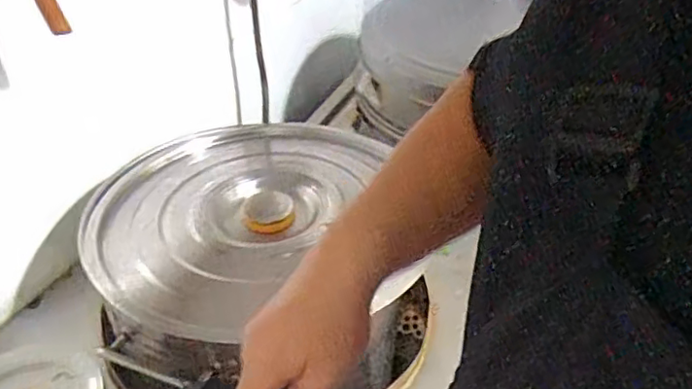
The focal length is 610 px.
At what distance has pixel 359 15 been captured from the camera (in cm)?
154.5

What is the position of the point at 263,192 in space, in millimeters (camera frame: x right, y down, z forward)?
(-106, -3, 790)

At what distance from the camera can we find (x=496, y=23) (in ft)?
3.646

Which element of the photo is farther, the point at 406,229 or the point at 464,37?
the point at 464,37

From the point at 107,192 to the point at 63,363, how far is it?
8.31 inches

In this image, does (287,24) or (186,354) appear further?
(287,24)

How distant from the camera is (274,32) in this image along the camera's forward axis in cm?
137.9

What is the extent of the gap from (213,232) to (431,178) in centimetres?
36.6

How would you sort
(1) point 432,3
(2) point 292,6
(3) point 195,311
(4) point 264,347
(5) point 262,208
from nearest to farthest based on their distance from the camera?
(4) point 264,347, (3) point 195,311, (5) point 262,208, (1) point 432,3, (2) point 292,6

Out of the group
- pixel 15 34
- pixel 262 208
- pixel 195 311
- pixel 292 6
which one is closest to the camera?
pixel 195 311

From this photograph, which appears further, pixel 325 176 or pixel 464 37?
pixel 464 37

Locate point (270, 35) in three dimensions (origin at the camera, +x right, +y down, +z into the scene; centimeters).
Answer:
(-16.9, -35.7, 137.8)

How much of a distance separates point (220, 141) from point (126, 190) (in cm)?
16.6

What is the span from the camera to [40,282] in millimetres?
829

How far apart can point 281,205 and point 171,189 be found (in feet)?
0.487

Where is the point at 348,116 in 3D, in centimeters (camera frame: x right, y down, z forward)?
(0.6, -17.8, 139.5)

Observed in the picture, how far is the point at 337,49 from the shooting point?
1587 mm

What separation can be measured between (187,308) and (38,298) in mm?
336

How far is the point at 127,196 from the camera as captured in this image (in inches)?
30.17

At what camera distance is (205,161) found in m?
0.852

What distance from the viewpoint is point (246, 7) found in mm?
1204

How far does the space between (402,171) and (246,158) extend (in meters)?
0.450

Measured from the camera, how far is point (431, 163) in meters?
0.435
